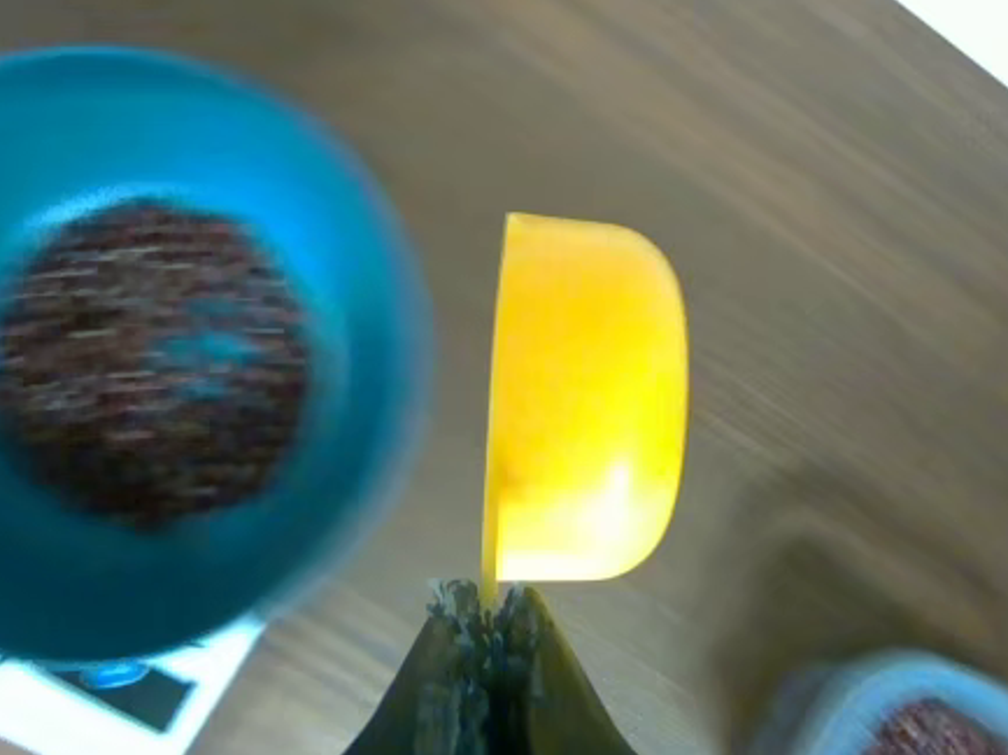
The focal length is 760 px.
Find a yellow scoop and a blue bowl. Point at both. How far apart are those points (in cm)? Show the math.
Yellow scoop: pixel (587, 415), depth ≈ 9.5 cm
Blue bowl: pixel (50, 133), depth ≈ 22.8 cm
Offset across the image ≈ 16.5 cm
Depth offset = 22.8 - 9.5 = 13.3 cm
Distance = sqrt(offset across the image^2 + depth offset^2) = sqrt(16.5^2 + 13.3^2) = 21.2 cm
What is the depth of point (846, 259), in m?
0.370
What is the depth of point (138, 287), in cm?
25.8
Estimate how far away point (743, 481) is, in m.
0.348
